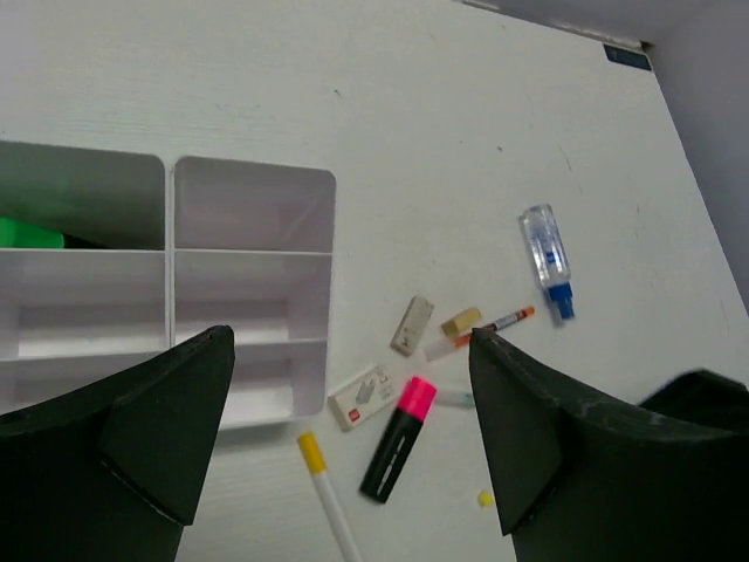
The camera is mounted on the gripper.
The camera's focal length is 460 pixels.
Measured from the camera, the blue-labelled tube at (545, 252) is 496 millimetres away.
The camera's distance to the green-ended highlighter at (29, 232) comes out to 266 millimetres.
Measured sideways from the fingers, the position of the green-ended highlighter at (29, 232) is 192 millimetres to the left.
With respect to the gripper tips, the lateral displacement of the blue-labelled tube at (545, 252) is 199 millimetres to the right.
